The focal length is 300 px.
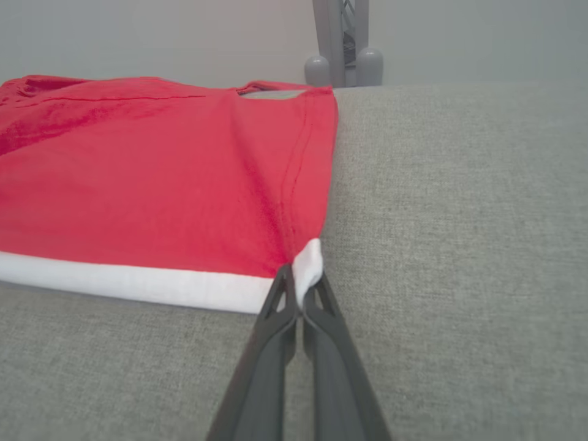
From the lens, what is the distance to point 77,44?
499 mm

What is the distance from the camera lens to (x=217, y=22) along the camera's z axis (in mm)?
437

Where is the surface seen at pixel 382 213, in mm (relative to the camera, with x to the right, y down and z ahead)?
(44, -3, 151)

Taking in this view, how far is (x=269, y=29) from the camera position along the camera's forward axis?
43.3cm

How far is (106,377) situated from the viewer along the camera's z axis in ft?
0.410

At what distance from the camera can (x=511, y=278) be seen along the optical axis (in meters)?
0.119

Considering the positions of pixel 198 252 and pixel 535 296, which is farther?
pixel 198 252

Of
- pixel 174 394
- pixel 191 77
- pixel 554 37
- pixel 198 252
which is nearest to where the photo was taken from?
pixel 174 394

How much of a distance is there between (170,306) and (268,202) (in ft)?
0.224

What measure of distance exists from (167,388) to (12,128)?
9.23 inches

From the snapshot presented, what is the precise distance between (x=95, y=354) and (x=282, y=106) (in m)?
0.174

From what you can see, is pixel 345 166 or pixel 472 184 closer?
pixel 472 184

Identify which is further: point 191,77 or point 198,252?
point 191,77

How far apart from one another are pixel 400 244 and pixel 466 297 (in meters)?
0.035

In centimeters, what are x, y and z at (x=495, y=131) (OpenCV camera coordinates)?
(11.6, -5.1, 17.6)

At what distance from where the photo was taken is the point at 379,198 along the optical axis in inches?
6.23

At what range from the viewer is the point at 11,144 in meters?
0.226

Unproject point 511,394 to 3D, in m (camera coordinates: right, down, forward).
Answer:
(0.073, 0.058, 0.095)

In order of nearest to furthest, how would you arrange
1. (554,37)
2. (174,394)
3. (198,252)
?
1. (174,394)
2. (198,252)
3. (554,37)

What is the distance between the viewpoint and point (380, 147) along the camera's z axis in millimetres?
184

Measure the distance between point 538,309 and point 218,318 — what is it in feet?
0.421

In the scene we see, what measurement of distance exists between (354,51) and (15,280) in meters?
0.459

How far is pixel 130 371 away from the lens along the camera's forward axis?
125 mm
